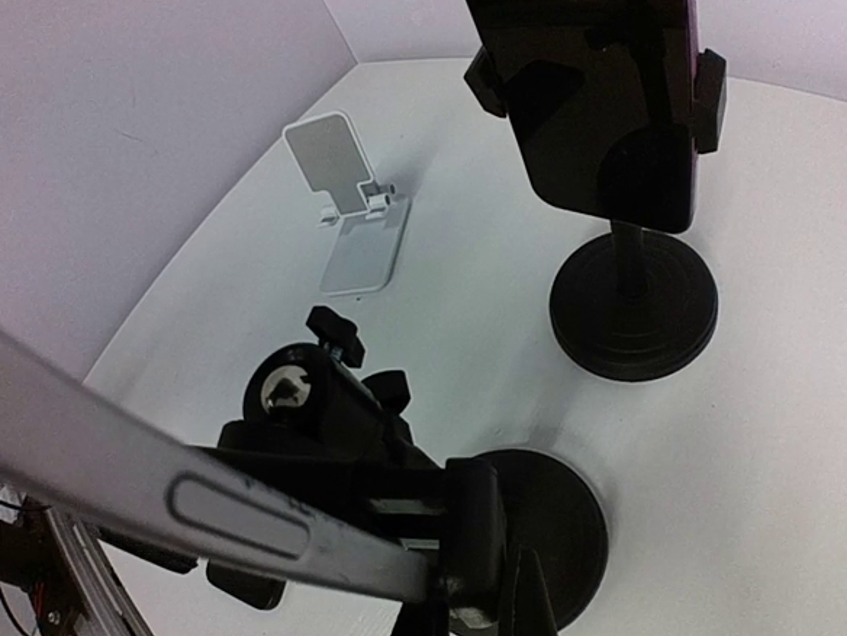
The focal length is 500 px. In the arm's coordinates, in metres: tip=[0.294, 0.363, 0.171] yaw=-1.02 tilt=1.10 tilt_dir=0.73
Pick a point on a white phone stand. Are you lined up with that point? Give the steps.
White phone stand: pixel (372, 214)
Going straight down, the gripper lands at: (450, 585)
Offset right in the picture ≈ -0.133 m
Offset up in the picture ≈ 0.339 m
Picture right, in the arm's axes = (cos(yaw), sin(yaw)) = (cos(-1.02), sin(-1.02)) = (0.523, -0.852)
Picture up, in the arm's axes = (-sin(yaw), cos(yaw)) = (0.852, 0.523)
Move = offset right × picture right + offset up × picture up = -0.133 × (0.523, -0.852) + 0.339 × (0.852, 0.523) = (0.219, 0.291) m
New position = tip + move = (0.294, 0.363) + (0.219, 0.291) = (0.513, 0.654) m
Length of the move = √(0.219² + 0.291²) = 0.364 m
Lined up (within 0.02 m)? 0.364 ≥ 0.02, so no
